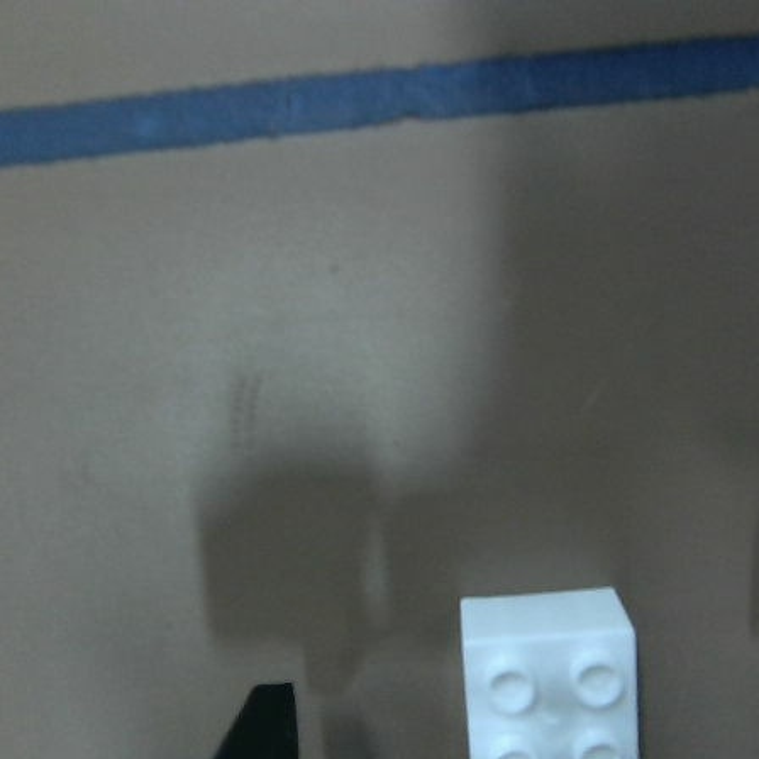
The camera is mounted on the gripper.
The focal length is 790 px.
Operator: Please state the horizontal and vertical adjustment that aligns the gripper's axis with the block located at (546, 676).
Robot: The alignment correction needed for the block located at (546, 676) in the gripper's own frame is 1 mm right and 6 mm up.
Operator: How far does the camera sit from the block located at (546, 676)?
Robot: The block located at (546, 676) is at a depth of 153 mm.
